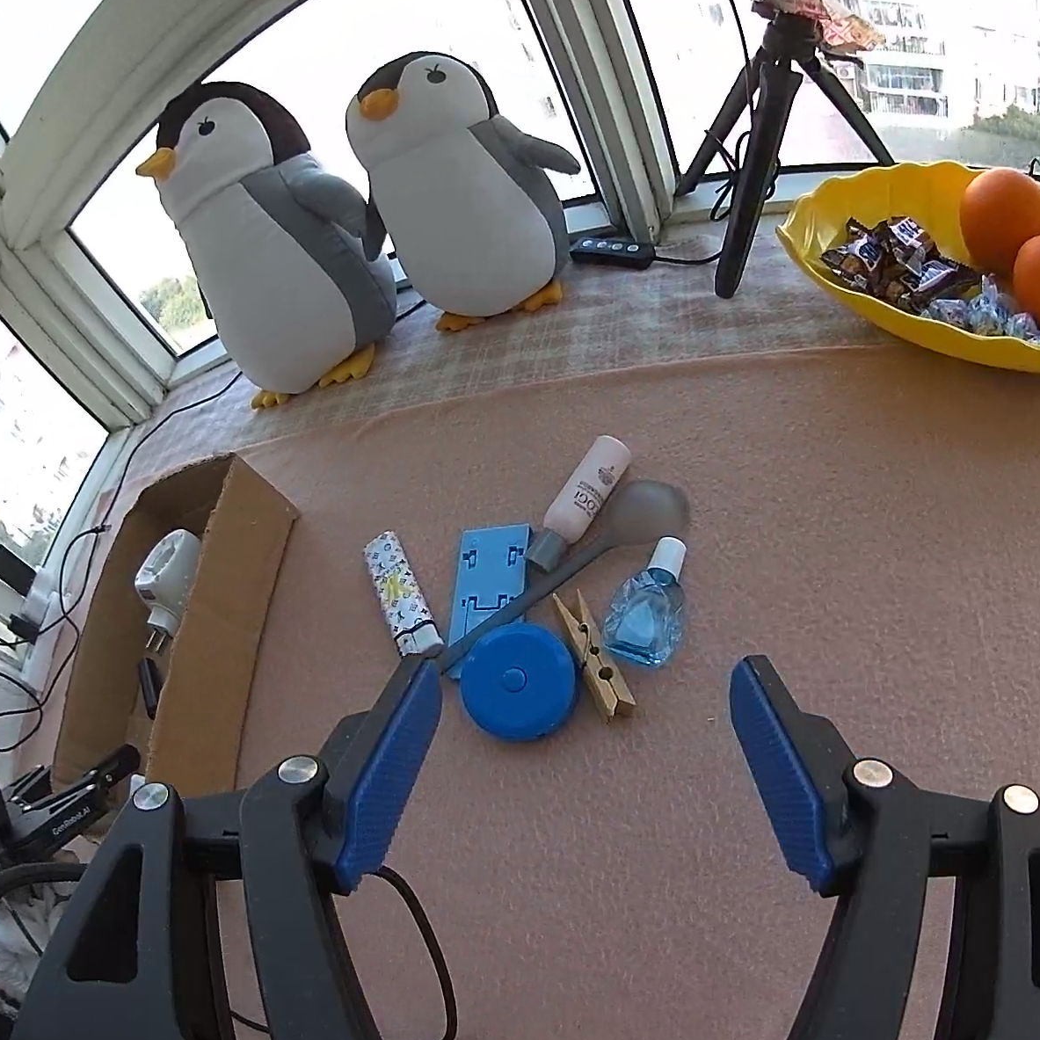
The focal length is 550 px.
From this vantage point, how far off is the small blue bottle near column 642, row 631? 21.3 centimeters
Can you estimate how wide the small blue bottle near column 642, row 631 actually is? 2.8 centimeters
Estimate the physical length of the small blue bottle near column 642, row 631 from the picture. 5.6 centimeters
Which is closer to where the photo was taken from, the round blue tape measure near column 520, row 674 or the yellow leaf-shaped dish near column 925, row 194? the round blue tape measure
